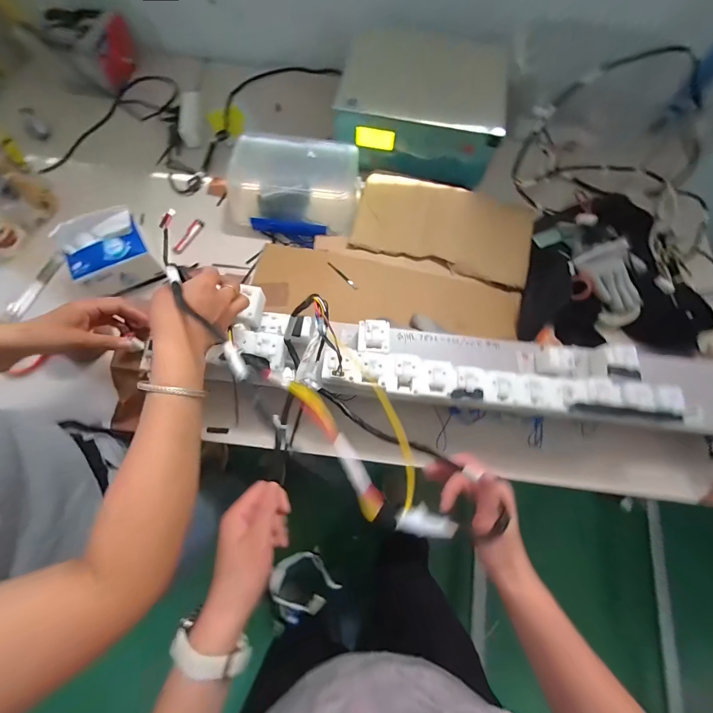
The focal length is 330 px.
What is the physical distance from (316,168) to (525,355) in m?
0.515

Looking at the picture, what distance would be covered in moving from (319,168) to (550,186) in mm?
485

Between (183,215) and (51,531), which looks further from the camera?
(183,215)

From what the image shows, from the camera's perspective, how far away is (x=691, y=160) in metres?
0.733

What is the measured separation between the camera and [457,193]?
0.650 metres

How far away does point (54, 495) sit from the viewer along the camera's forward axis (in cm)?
35.9

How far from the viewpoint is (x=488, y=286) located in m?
0.617

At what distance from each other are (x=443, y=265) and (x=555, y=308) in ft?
0.715

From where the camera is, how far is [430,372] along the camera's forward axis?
1.529 feet

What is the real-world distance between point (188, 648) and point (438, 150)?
806mm

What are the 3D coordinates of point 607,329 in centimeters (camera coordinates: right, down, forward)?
(46.0, -5.2, 61.3)

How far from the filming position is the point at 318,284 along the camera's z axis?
24.19 inches

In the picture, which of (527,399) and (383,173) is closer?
(527,399)

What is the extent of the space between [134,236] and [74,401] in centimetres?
28.2

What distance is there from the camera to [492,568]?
0.335 meters

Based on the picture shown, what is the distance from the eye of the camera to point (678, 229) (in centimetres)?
67.9

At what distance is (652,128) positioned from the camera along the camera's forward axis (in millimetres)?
733

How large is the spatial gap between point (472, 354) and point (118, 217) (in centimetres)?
61.6

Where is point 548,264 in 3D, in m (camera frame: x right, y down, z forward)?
(0.362, -0.176, 0.626)

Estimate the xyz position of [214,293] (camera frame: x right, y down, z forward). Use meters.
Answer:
(-0.161, -0.072, 0.371)

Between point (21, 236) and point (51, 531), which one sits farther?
point (21, 236)

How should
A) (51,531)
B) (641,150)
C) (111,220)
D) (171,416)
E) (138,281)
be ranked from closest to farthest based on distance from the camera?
(171,416), (51,531), (111,220), (138,281), (641,150)

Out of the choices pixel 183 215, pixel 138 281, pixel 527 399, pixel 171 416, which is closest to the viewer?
pixel 171 416
